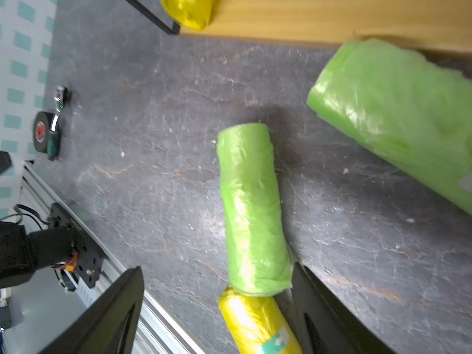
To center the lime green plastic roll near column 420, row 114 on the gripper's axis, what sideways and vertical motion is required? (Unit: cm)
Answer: Right by 11.8 cm; up by 6.4 cm
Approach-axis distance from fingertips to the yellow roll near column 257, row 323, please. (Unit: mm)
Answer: 32 mm
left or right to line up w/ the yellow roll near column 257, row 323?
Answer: Right
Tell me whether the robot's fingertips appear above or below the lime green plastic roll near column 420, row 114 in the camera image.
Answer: Below
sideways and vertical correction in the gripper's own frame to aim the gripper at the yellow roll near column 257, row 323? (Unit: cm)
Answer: Right by 3.5 cm; down by 9.2 cm
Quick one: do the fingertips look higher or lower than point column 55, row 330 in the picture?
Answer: Higher
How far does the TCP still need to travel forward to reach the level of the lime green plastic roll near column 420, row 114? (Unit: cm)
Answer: 5.4 cm
